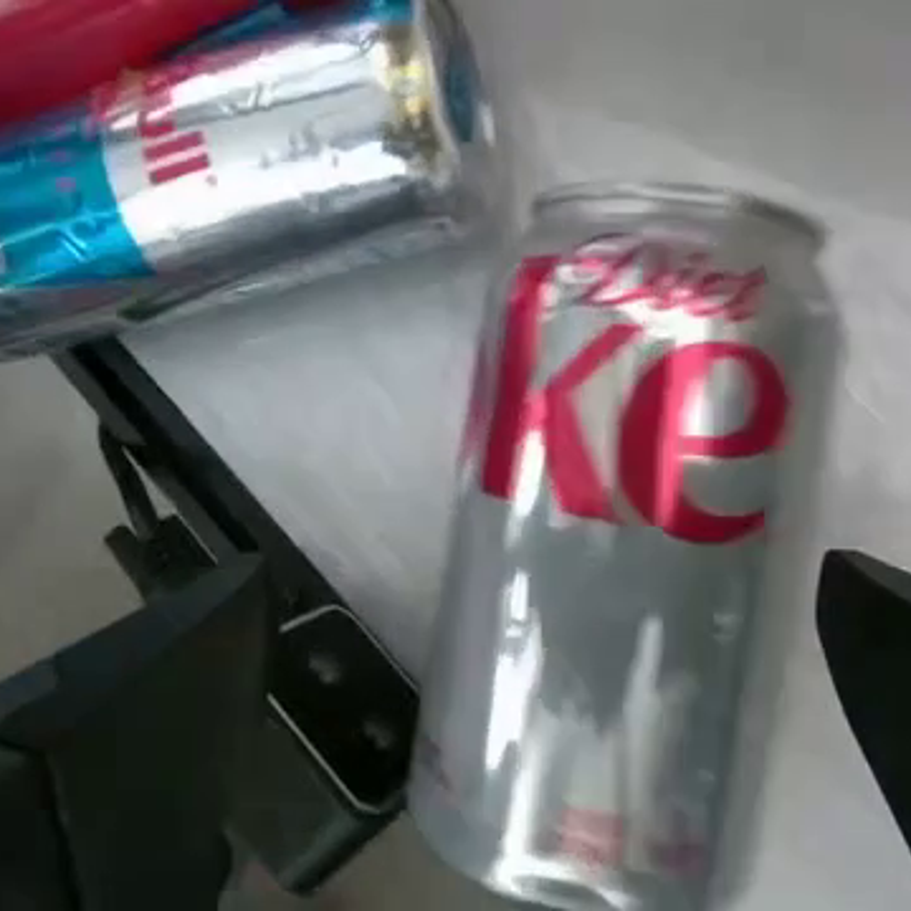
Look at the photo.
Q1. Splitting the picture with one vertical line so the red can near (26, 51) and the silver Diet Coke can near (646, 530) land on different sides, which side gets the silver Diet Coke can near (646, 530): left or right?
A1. right

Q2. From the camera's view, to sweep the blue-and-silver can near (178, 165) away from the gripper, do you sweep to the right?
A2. no

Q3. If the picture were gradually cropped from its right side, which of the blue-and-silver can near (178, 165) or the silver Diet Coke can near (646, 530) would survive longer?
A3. the blue-and-silver can

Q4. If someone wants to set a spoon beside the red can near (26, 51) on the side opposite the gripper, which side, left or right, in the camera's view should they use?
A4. left

